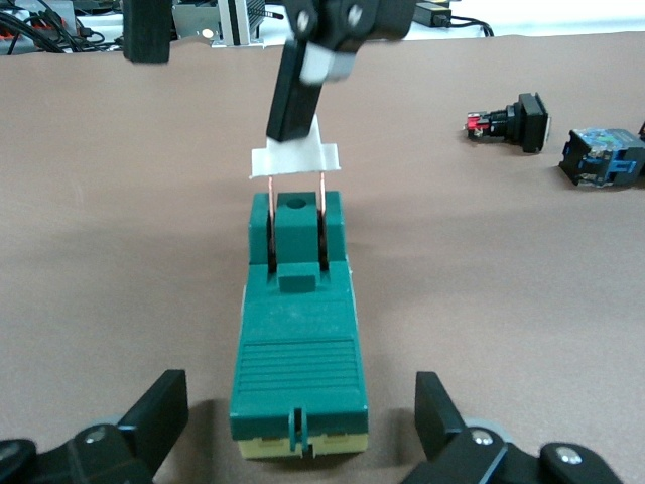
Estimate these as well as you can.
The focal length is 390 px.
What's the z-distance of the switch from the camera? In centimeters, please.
12.7
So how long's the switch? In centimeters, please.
10.8
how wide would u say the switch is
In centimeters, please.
4.2
